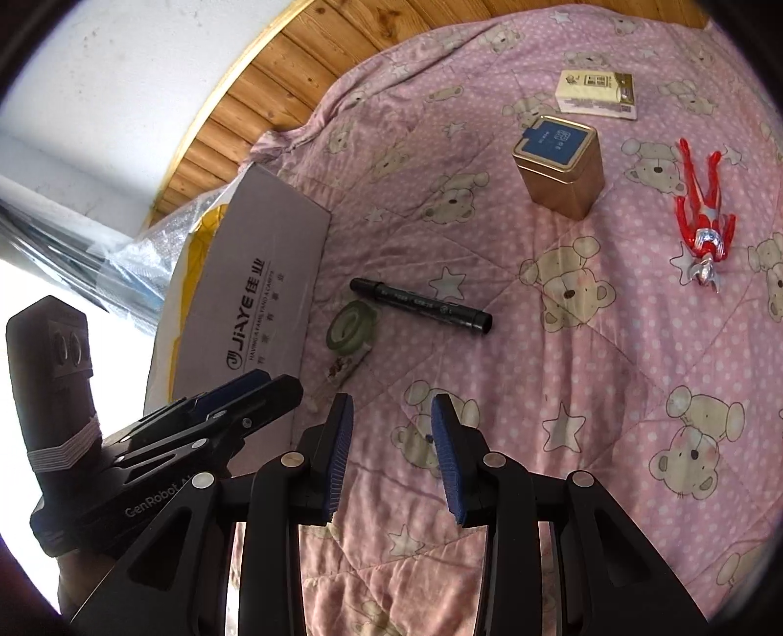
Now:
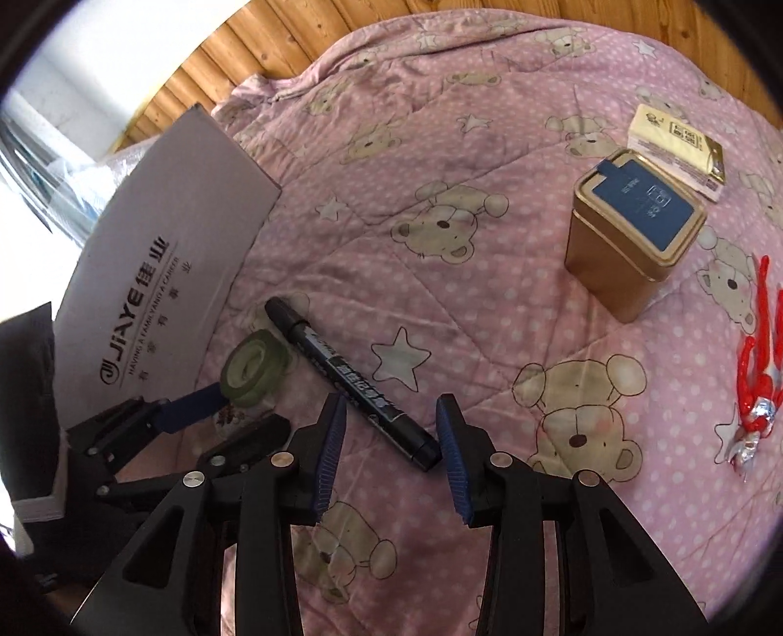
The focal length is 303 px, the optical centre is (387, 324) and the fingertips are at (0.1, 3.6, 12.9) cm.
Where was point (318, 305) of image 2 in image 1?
[387, 273]
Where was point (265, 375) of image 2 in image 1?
[360, 328]
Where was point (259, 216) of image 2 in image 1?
[321, 236]
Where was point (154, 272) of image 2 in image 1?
[258, 283]
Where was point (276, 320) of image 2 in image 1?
[361, 289]
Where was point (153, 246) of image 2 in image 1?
[254, 264]
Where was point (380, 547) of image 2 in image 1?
[466, 407]
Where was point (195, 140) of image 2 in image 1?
[261, 186]
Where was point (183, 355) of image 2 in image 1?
[289, 342]
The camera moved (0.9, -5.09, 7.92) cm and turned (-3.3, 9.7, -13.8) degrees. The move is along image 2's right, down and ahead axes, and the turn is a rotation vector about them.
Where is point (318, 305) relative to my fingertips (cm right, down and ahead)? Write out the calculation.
Match in image 1: (387, 273)
Lens distortion: small
Corrected for the turn = (387, 273) rotated by (3.3, -9.7, 13.8) degrees = (350, 250)
Disparity in y = 250 - 305 = -55 px
Pixels from centre = 250 - 324 = -74 px
Depth = (focal length × move down - pixels from centre × move ahead) / disparity = (303 × (-5.09) - (-74) × 7.92) / (-55) = (-1542.27 - (-586.08)) / (-55) = -956.19 / (-55) = 17.4 cm
Right of the camera = (x - centre x) × depth / focal length = (318 - 387) × 17.4 / 303 = -4.0 cm
Down from the camera = (y - centre y) × depth / focal length = (305 - 324) × 17.4 / 303 = -1.1 cm
From the fingertips = (right, down, depth) - fingertips = (-4.0, -1.1, 17.4) - (0.1, 3.6, 12.9) = (-4.1, -4.7, 4.5) cm
Would closing now pinch that exact spot? no
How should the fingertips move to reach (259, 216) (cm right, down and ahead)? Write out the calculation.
Match in image 1: (321, 236)
Lens distortion: too large to triangulate
Depth by eye ≈ 23.3 cm
Right of the camera ≈ -11.1 cm
Down from the camera ≈ -9.3 cm
From the fingertips = (right, down, depth) - fingertips = (-11.1, -9.3, 23.3) - (0.1, 3.6, 12.9) = (-11.2, -12.9, 10.4) cm
Would closing now pinch that exact spot? no
